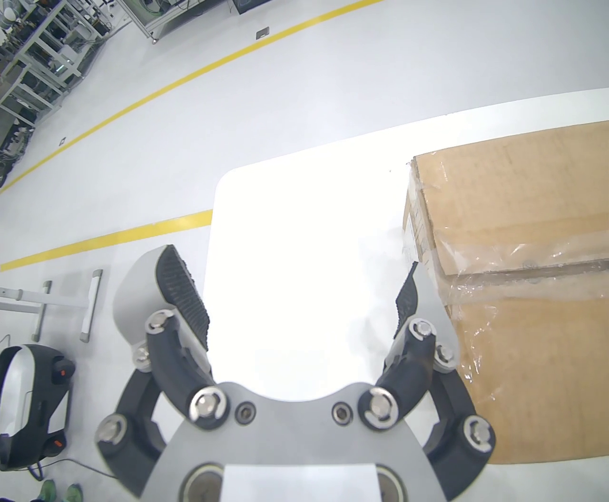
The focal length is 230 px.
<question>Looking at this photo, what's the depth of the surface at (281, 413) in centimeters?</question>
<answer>5.8cm.</answer>
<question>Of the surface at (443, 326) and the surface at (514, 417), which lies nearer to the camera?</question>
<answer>The surface at (443, 326).</answer>
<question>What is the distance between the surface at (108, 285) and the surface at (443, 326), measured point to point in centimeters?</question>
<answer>188.6cm.</answer>
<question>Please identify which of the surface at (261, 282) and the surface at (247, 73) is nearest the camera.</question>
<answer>The surface at (261, 282).</answer>
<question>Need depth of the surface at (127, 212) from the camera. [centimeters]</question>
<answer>159.8cm.</answer>
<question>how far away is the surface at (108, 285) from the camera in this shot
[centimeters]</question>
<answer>144.4cm.</answer>
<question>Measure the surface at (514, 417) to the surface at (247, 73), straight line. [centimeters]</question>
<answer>209.4cm.</answer>
